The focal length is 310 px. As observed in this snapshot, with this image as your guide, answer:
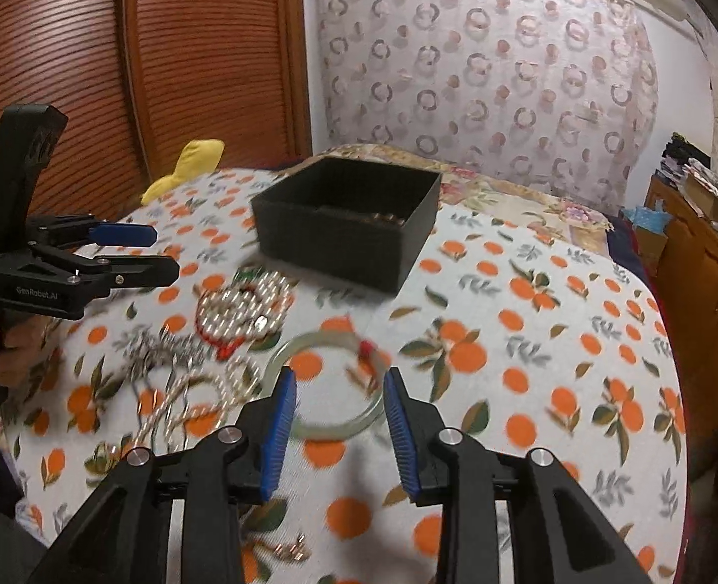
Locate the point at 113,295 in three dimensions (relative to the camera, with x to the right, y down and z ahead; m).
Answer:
(-0.237, 0.001, 0.231)

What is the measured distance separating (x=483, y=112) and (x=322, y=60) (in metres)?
1.217

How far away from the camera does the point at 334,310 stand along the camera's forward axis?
0.220 meters

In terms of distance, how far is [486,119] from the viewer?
1.654 m

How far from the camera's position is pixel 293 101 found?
1.205 meters

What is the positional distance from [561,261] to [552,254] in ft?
0.043

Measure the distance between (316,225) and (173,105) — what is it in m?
0.901

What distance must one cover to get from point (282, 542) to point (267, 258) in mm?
224

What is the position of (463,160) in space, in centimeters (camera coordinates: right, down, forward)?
(71.8, -89.5, 189.8)

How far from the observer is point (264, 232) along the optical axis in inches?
9.88

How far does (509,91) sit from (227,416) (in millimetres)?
2132

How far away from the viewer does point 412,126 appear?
1.911m

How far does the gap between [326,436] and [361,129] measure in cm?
231.9

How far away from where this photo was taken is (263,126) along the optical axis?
1.116m

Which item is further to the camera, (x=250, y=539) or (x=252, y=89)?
(x=252, y=89)

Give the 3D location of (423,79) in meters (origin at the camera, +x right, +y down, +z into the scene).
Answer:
(0.445, -1.397, 1.667)

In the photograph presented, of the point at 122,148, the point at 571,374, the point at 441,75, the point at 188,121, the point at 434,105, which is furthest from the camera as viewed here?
the point at 434,105

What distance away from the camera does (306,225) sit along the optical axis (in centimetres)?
22.5

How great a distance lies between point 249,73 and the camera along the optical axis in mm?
927

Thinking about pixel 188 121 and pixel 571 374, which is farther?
pixel 188 121

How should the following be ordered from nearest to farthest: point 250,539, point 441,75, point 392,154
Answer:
point 250,539, point 392,154, point 441,75

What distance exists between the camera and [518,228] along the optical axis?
0.321m
